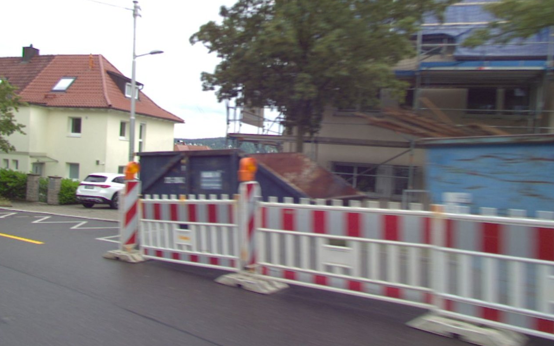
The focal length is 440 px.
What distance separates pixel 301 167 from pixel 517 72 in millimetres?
7560

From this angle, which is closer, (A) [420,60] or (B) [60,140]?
(A) [420,60]

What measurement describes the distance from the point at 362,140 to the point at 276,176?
326 inches

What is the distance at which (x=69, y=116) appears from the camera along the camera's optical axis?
85.4 feet

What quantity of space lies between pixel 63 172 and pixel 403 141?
21041 millimetres

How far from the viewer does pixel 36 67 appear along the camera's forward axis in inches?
1190

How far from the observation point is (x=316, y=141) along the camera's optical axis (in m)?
14.5

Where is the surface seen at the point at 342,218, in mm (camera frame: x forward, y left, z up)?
(4660, -676, -460)

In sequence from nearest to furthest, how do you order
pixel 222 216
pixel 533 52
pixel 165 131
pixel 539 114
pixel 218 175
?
pixel 222 216 < pixel 218 175 < pixel 533 52 < pixel 539 114 < pixel 165 131

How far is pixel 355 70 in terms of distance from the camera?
27.7 feet

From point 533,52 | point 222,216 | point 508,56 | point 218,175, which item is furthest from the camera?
point 508,56

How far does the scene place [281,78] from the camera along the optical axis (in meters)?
10.6

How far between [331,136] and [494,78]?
533cm

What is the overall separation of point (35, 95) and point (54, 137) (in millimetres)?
3635

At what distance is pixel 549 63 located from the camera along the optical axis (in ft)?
36.9

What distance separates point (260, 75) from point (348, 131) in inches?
260

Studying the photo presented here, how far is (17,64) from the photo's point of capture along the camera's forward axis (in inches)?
1225

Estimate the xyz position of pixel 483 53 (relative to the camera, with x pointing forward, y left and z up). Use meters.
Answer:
(11.70, -5.37, 3.02)

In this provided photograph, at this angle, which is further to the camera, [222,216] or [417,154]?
[417,154]

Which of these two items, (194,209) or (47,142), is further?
(47,142)

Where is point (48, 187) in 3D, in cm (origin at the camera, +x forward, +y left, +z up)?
(2244, 1198, -74)

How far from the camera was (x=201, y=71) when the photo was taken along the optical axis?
35.9 feet

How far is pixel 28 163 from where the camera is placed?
25353 millimetres
